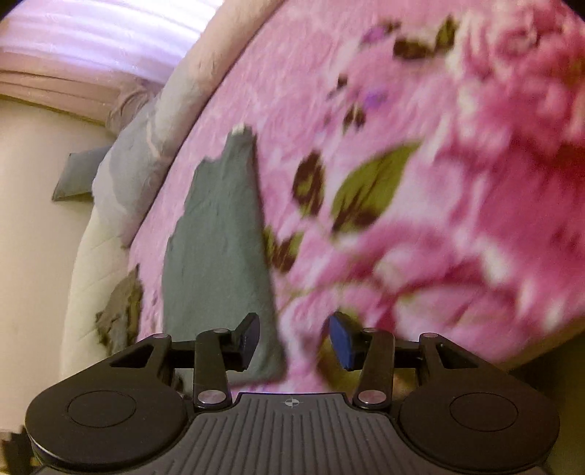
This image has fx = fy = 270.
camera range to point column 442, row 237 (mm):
131
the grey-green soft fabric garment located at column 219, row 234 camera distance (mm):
307
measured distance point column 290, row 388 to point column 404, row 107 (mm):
226
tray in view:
No.
